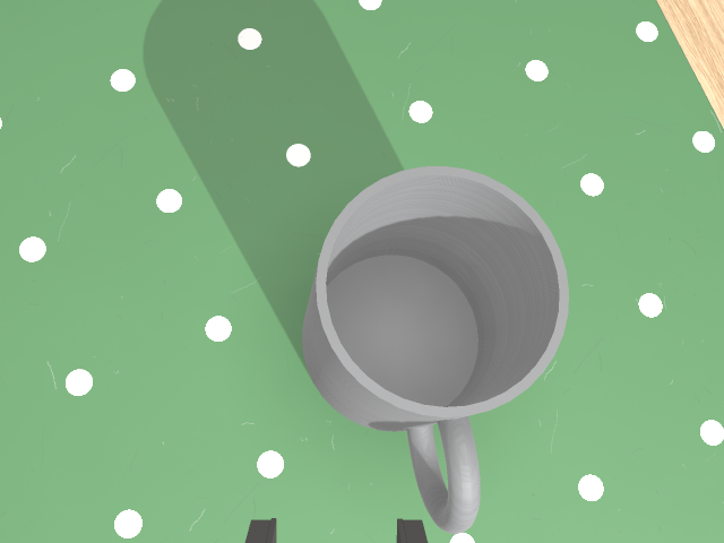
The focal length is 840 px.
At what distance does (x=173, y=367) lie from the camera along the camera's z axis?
341mm

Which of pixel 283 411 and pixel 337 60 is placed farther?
pixel 337 60

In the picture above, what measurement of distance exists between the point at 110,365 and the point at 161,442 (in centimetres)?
3.8

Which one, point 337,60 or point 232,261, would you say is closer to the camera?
point 232,261

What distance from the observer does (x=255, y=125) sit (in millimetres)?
368

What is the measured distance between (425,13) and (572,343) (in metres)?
0.165

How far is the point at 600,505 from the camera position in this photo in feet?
1.139

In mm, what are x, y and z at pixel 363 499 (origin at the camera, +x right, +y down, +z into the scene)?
(1, 92, 337)

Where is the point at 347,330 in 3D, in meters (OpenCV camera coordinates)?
(-0.006, 0.025, 0.348)

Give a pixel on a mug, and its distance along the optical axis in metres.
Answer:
(434,317), 0.353 metres

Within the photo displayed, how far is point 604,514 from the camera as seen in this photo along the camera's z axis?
13.64 inches

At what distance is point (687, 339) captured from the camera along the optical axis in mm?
367

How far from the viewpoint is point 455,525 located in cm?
26.6

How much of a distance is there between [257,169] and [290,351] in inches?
3.18

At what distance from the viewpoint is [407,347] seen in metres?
0.349

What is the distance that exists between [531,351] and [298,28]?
19.5 cm

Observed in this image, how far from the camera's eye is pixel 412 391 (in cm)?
34.5
